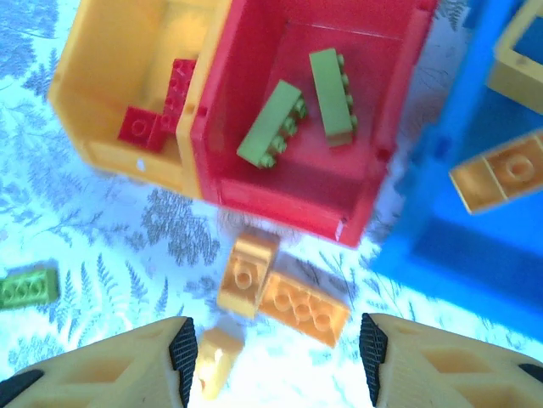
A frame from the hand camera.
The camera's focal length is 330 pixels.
Input: Are my finger tips less than 87 mm off from the green brick located at [274, 125]? Answer yes or no.
Output: no
Input: How far from the tips of my gripper is the orange stud brick located at [300, 306]? Give it in millimetres.
Output: 155
